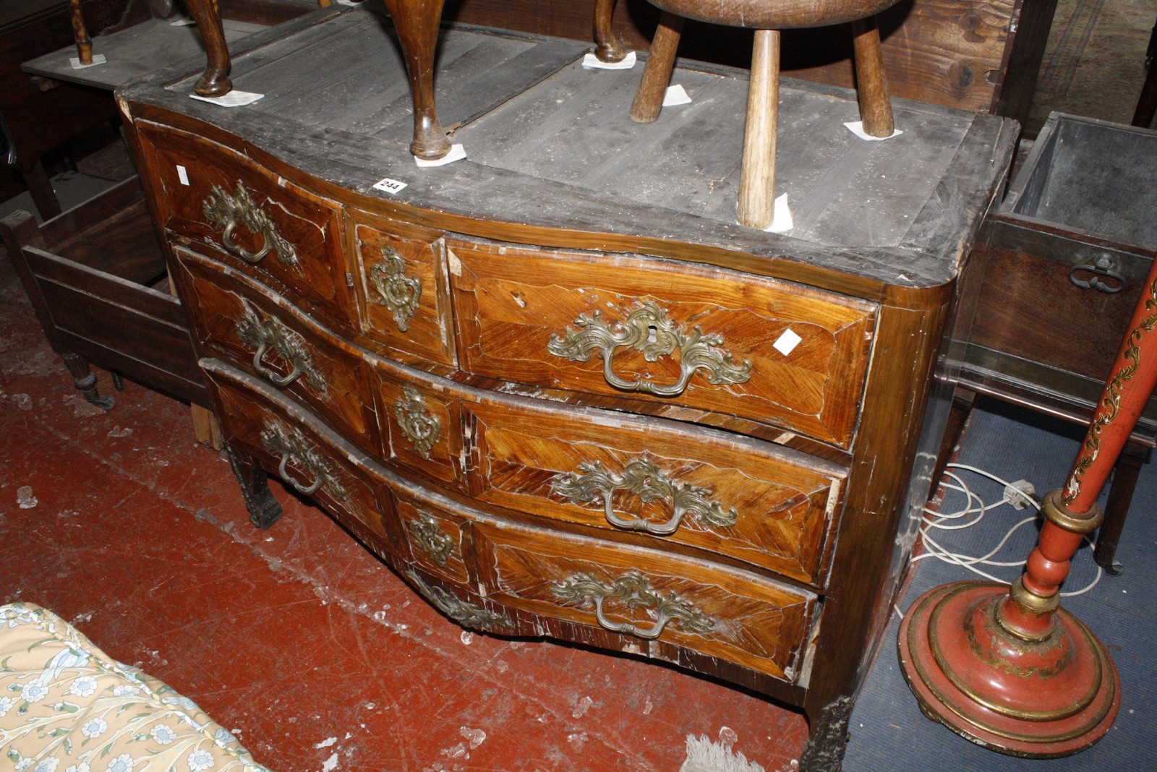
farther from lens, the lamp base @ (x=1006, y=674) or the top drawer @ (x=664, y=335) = the lamp base
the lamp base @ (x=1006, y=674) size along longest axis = 0.32 metres
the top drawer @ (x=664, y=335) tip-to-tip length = 0.45 metres
